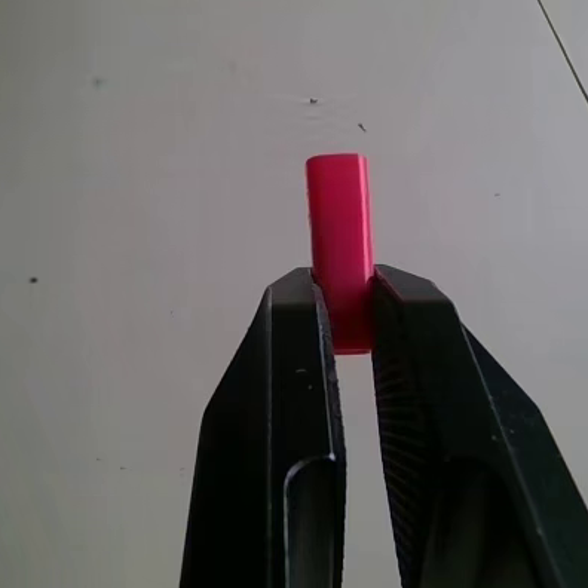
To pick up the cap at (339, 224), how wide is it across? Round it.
about 1 cm

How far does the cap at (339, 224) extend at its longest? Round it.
about 3 cm

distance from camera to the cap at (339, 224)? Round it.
about 10 cm

